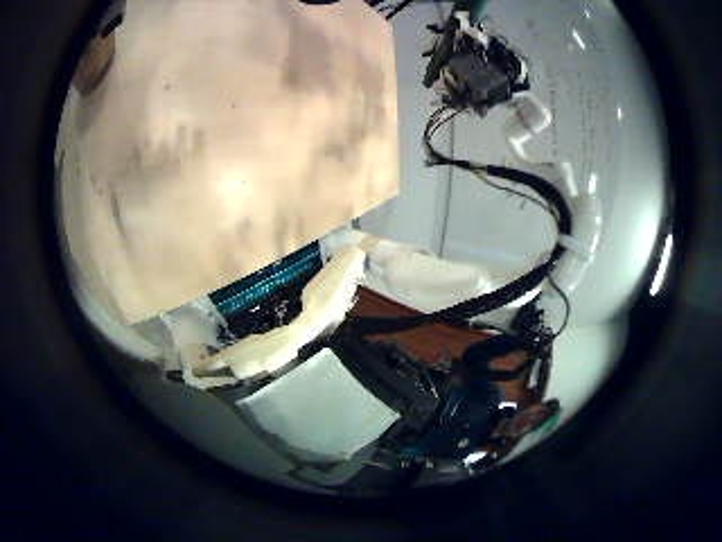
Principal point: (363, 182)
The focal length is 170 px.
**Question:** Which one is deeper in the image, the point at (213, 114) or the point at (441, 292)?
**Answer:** It's the point at (441, 292).

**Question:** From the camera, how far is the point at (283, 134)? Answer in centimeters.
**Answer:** Close to 32.4 centimetres.

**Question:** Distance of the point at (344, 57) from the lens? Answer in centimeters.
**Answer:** 42.8 centimetres.

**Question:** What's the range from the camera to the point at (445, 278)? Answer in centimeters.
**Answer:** It's about 30.9 centimetres away.

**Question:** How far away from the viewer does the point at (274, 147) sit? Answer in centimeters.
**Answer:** 31.2 centimetres, roughly.

